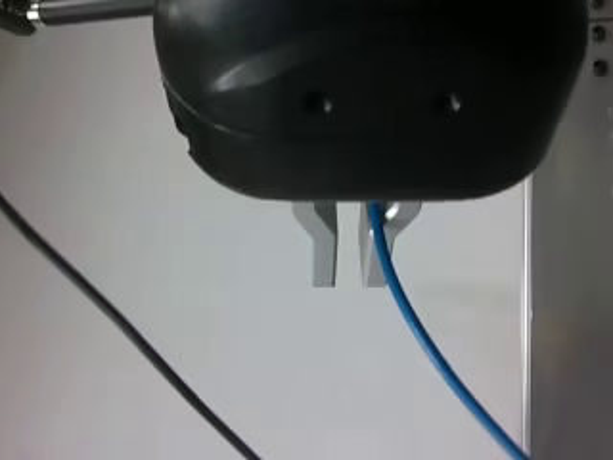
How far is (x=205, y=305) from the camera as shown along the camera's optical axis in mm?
405

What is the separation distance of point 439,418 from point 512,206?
5.76 inches

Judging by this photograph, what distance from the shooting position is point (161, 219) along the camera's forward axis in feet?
1.496

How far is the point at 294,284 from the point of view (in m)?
0.396

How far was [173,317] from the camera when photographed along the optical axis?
16.05 inches

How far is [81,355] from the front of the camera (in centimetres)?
44.6

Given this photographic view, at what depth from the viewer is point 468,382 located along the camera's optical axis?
0.337 m

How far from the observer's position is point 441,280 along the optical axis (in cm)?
36.9

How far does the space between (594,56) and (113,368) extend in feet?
1.332

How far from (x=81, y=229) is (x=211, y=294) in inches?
5.56

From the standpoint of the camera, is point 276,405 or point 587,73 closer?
point 276,405

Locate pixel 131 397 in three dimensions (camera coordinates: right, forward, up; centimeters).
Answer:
(-12.4, 41.1, -11.9)

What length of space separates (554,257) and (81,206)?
36.3 cm

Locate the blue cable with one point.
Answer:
(428, 353)

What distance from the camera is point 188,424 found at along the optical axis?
15.25 inches

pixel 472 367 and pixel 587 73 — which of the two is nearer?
pixel 472 367

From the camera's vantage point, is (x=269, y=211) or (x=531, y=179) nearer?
(x=531, y=179)

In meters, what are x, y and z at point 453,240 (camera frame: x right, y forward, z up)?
(0.096, 0.382, -0.007)
